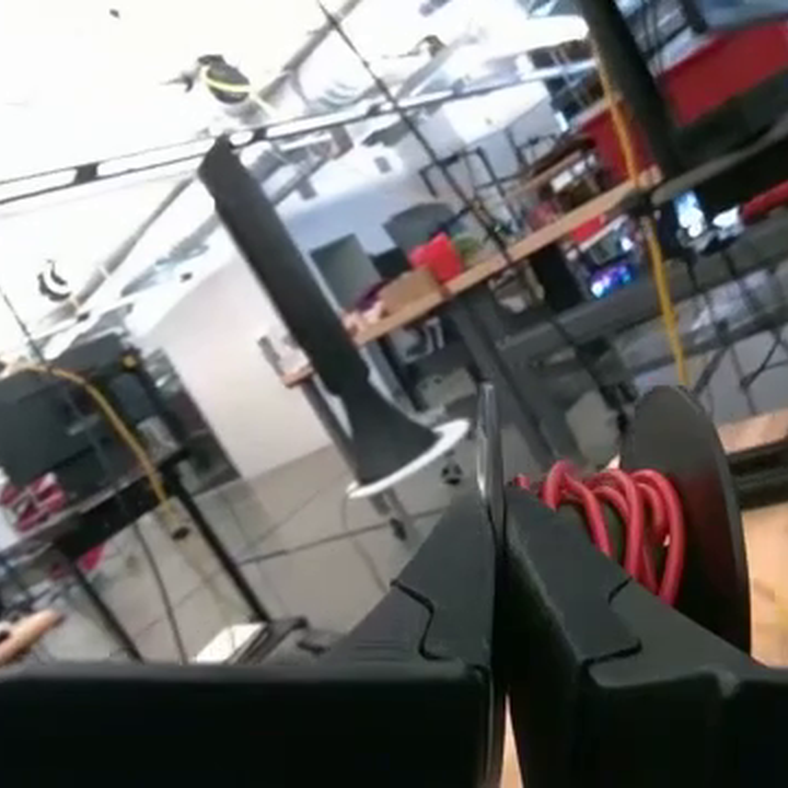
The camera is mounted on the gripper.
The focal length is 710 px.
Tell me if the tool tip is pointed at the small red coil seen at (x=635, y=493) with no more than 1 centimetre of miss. no
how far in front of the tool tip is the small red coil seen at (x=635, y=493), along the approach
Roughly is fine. About 0.01 metres along the axis.
